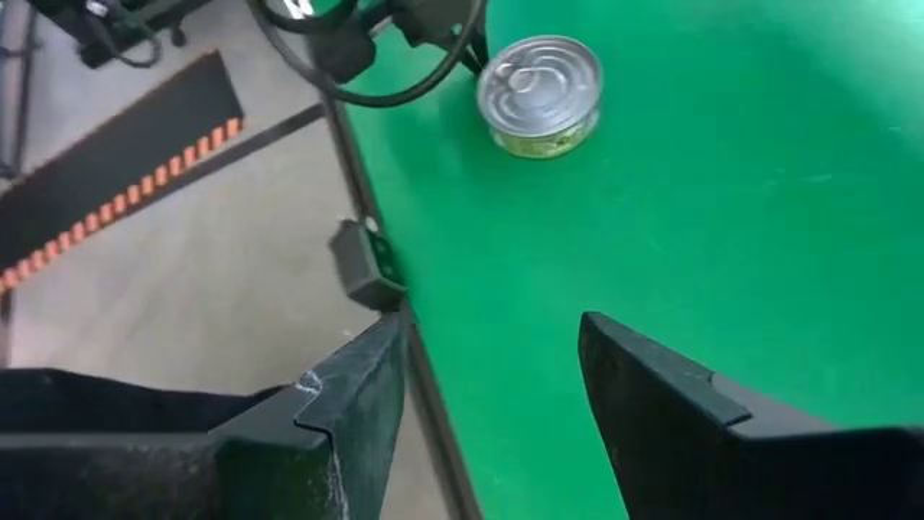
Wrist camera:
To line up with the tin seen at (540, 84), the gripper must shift right.
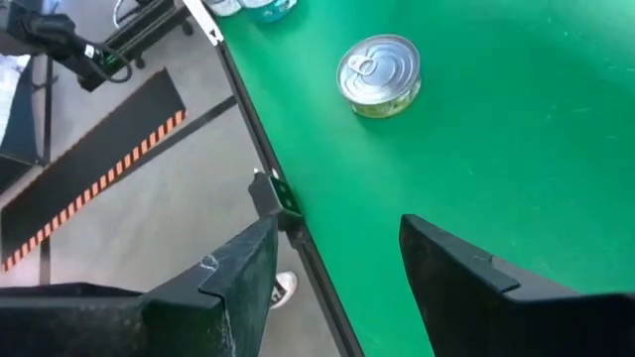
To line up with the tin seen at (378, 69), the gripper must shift right.
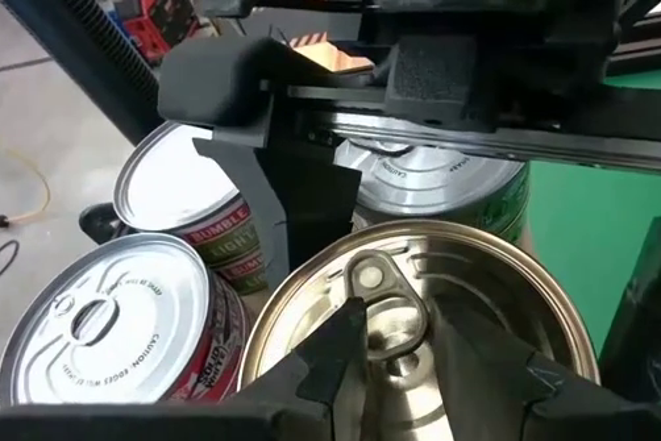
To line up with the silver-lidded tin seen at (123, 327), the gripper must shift left.
